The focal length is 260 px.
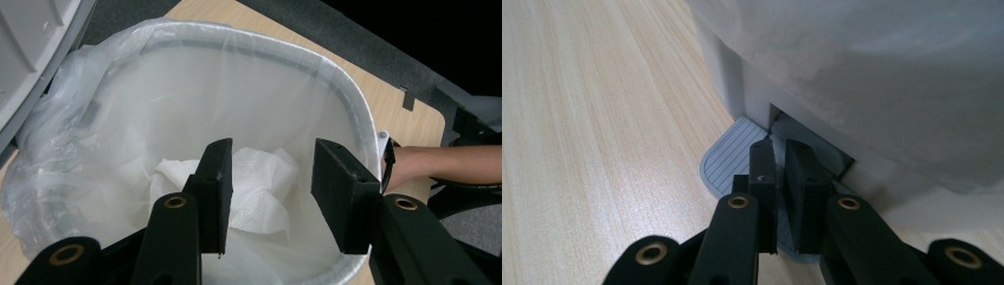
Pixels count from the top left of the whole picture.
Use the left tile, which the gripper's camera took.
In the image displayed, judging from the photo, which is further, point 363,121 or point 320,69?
point 320,69

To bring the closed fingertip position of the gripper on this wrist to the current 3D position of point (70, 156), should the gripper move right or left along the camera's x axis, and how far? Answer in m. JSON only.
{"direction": "left", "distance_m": 0.114}

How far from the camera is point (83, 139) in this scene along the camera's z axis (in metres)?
0.15

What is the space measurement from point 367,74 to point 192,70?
0.44 metres

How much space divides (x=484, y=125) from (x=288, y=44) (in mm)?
1750

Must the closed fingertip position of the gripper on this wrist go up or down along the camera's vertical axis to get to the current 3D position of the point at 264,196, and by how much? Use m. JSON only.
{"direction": "down", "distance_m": 0.047}

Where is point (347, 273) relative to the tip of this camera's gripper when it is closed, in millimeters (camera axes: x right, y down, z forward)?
(44, 65, 28)

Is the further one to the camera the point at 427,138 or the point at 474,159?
the point at 427,138

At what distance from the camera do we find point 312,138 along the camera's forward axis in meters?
0.26

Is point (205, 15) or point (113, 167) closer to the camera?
point (113, 167)

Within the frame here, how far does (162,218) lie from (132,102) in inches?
6.76

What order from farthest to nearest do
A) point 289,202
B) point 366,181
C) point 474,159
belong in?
point 474,159
point 289,202
point 366,181

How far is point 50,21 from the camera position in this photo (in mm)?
136

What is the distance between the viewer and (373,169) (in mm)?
173

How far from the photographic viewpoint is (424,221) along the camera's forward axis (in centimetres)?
6.2

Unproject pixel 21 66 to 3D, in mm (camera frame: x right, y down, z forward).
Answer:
(-112, -37, 124)

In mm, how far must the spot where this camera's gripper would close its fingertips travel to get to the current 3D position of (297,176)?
182

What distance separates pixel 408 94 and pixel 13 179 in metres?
0.61

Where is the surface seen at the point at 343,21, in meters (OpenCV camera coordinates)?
(0.570, -0.747, 1.569)

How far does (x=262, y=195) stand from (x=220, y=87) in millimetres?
114

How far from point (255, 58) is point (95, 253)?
0.633 ft

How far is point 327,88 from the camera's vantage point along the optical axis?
0.714ft

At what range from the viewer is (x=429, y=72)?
1.51m

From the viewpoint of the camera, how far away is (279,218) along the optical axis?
0.26 meters

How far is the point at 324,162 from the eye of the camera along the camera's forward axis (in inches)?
3.67

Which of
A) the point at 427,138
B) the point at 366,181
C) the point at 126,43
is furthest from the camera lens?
the point at 427,138

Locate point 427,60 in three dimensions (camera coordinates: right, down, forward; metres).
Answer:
(0.887, -0.410, 1.286)
